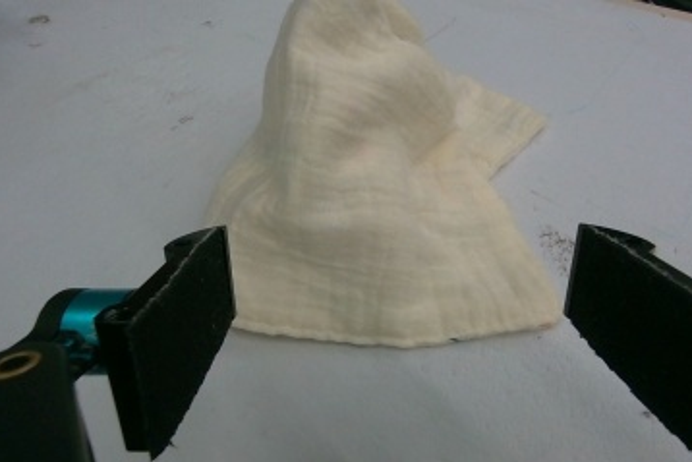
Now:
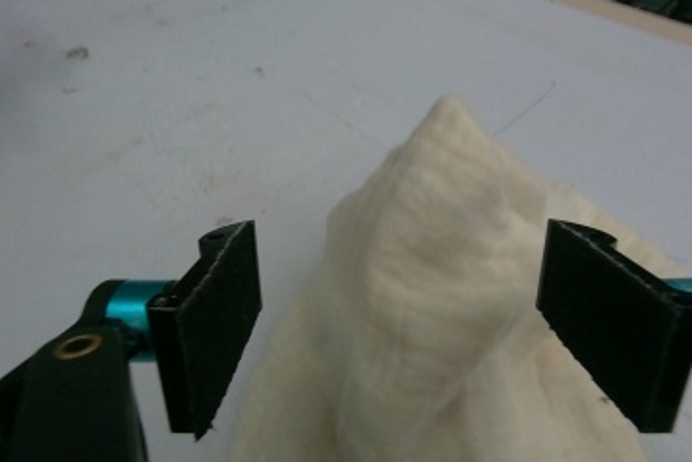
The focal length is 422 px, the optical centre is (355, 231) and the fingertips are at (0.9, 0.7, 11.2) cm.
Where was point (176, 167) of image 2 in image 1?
[141, 89]
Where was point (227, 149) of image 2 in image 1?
[184, 75]
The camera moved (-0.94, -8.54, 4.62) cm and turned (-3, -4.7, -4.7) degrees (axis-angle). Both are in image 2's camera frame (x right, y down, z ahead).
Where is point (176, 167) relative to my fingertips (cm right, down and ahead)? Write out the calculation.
Match in image 1: (141, 89)
Lens distortion: small
With the camera's turn undone = (141, 89) rotated by (3, 4.7, 4.7) degrees = (192, 54)
Disparity in y = 54 - 167 = -113 px
Pixels from centre = 54 - 231 = -177 px
Depth = (focal length · move down - pixels from centre · move ahead) / disparity = (422 · (-8.54) - (-177) · 4.62) / (-113) = (-3603.88 - (-817.74)) / (-113) = -2786.14 / (-113) = 24.7 cm
Right of the camera = (x - centre x) · depth / focal length = (176 - 355) · 24.7 / 422 = -10.5 cm
Down from the camera = (y - centre y) · depth / focal length = (167 - 231) · 24.7 / 422 = -3.7 cm
Offset = (right, down, depth) - fingertips = (-10.5, -3.7, 24.7) - (0.9, 0.7, 11.2) = (-11.4, -4.4, 13.5) cm
Between the fingers? no
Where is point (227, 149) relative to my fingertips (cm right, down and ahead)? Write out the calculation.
Match in image 1: (184, 75)
Lens distortion: small
With the camera's turn undone = (184, 75) rotated by (3, 4.7, 4.7) degrees = (234, 42)
Disparity in y = 42 - 149 = -107 px
Pixels from centre = 42 - 231 = -189 px
Depth = (focal length · move down - pixels from centre · move ahead) / disparity = (422 · (-8.54) - (-189) · 4.62) / (-107) = (-3603.88 - (-873.18)) / (-107) = -2730.7 / (-107) = 25.5 cm
Right of the camera = (x - centre x) · depth / focal length = (227 - 355) · 25.5 / 422 = -7.7 cm
Down from the camera = (y - centre y) · depth / focal length = (149 - 231) · 25.5 / 422 = -5.0 cm
Offset = (right, down, depth) - fingertips = (-7.7, -5.0, 25.5) - (0.9, 0.7, 11.2) = (-8.6, -5.7, 14.3) cm
Between the fingers? no
